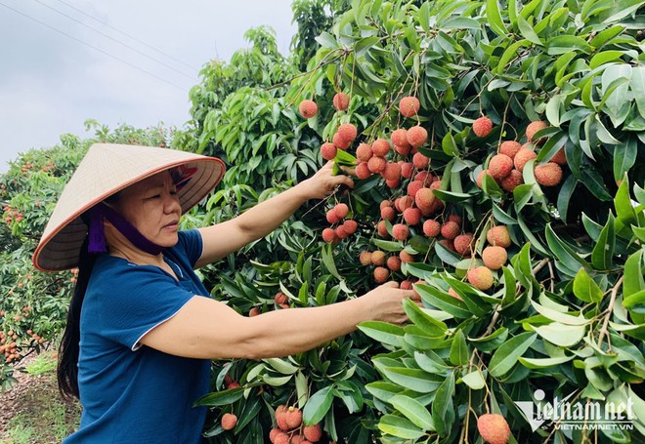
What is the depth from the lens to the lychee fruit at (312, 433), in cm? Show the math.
Edge pixels: (302, 433), (322, 433)
Actual size across the view ≈ 4.0 cm
Apparent size = 322 - 302 = 20 px
Focal length ≈ 440 px
Depth = focal length × actual size / apparent size = 440 × 4.0 / 20 = 88.0 cm
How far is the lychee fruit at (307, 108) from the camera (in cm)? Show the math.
Edge pixels: (298, 108), (318, 108)
Actual size across the view ≈ 5.3 cm
Apparent size = 318 - 298 = 20 px
Depth = focal length × actual size / apparent size = 440 × 5.3 / 20 = 116.6 cm
